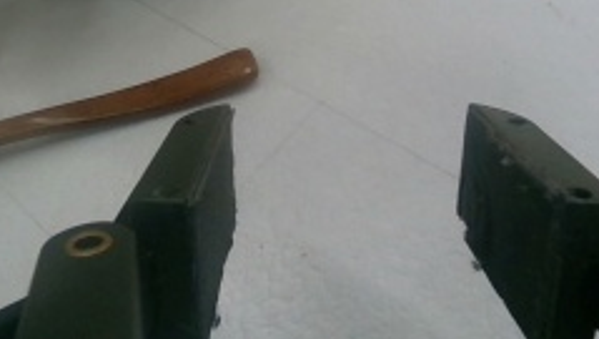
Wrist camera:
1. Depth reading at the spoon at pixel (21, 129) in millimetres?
195 mm
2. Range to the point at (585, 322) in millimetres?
75 mm
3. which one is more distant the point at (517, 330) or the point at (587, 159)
The point at (587, 159)
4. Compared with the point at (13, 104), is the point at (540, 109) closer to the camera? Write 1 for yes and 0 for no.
1
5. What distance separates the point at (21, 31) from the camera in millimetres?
235 mm
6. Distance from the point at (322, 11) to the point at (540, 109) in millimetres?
92 mm
